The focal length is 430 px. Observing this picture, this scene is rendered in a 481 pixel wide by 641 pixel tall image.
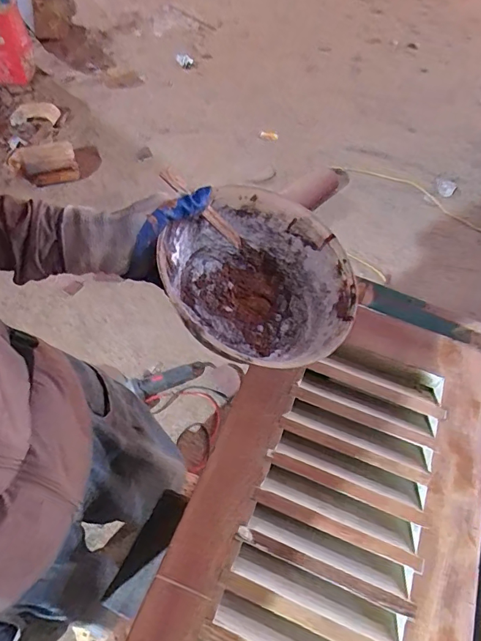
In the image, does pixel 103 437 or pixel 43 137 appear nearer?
pixel 103 437

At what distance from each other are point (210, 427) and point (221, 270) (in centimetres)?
92.5

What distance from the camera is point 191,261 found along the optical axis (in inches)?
19.34

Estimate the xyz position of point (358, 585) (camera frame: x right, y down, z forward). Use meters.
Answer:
(0.111, 0.248, 0.402)

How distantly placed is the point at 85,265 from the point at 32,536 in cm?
23.6

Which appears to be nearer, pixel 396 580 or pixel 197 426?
pixel 396 580

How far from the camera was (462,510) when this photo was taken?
0.443 m

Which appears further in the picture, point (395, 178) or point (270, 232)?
point (395, 178)

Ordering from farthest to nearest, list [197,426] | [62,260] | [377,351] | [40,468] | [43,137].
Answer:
[43,137]
[197,426]
[377,351]
[62,260]
[40,468]

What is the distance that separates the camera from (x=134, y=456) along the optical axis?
0.590m

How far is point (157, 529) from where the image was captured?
0.597 m

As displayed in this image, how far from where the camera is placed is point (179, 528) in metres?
0.420

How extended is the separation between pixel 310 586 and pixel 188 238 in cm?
37.7

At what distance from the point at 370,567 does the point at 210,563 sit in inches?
6.13

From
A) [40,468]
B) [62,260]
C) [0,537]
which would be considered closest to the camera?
[0,537]

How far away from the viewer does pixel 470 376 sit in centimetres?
52.7

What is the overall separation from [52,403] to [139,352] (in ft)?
3.565

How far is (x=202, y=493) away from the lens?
434mm

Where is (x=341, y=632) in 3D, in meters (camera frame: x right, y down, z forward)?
(0.089, 0.276, 0.380)

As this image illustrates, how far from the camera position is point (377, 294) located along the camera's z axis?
647 mm

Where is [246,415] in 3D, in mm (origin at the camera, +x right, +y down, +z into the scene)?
(6, 105, 474)

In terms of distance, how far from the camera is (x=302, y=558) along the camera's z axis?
16.12 inches

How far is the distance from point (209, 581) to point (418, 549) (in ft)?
0.676
